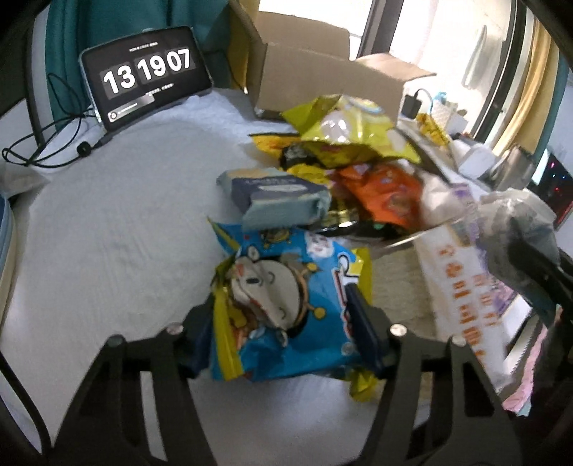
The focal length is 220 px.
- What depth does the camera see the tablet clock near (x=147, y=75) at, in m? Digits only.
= 0.252
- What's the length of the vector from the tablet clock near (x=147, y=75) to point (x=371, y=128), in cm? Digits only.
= 37.2
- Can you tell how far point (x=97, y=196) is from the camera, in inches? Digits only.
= 6.3
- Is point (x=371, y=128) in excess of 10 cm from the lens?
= Yes.
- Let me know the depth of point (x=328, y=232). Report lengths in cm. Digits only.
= 16.6
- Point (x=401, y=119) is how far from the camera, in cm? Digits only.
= 46.5
